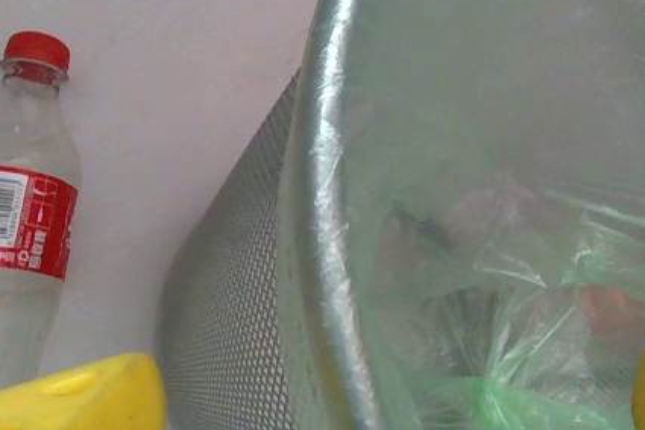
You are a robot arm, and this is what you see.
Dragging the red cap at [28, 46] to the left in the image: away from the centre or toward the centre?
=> away from the centre
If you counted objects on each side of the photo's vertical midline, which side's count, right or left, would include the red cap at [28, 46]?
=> left
